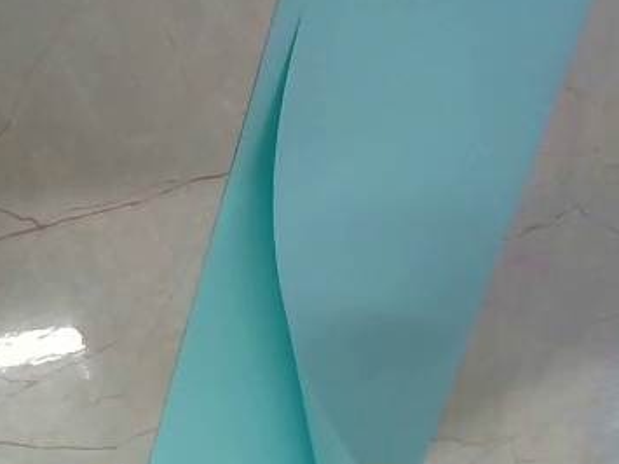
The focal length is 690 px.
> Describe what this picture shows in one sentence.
A turquoise, paper-like sheet with a curved, lifted edge lies across a shiny, beige-grey marbled surface with reddish-brown veins.
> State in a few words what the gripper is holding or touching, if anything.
Nothing; no gripper is visible
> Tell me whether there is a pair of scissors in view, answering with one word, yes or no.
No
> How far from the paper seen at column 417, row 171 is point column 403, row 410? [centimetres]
about 7.2 cm
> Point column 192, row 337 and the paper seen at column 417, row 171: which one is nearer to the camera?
point column 192, row 337
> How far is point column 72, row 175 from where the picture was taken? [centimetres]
about 10.8 cm
